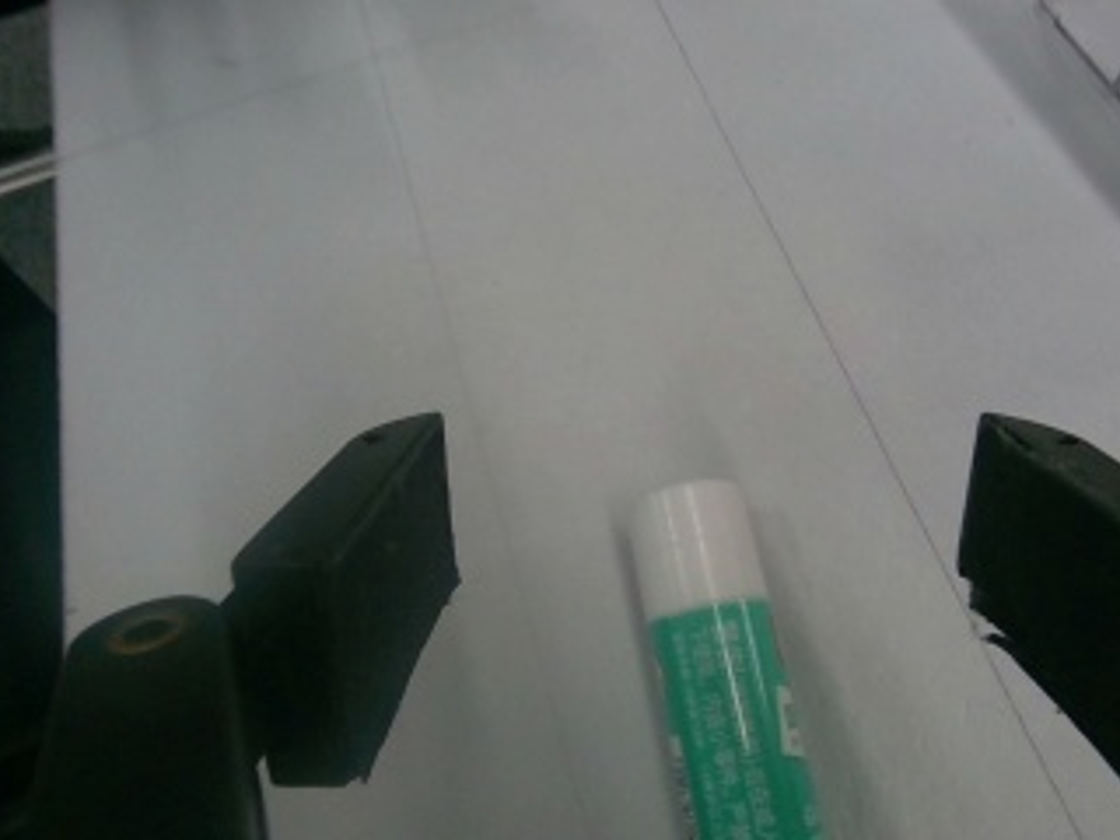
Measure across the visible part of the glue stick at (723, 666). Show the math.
Actual size ≈ 2.3 cm
Edge pixels: (659, 682), (778, 654)
Size in the image = √((778 - 659)² + (682 - 654)²) = 122 px
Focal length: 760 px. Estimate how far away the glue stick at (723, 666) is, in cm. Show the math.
Distance from the camera = focal length × actual size / size in the image = 760 × 2.3 / 122 = 14.3 cm
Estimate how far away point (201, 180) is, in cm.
23.1
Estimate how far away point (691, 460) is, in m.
0.185
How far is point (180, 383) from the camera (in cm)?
20.4
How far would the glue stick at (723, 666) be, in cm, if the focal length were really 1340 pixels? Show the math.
Distance from the camera = focal length × actual size / size in the image = 1340 × 2.3 / 122 = 25.3 cm
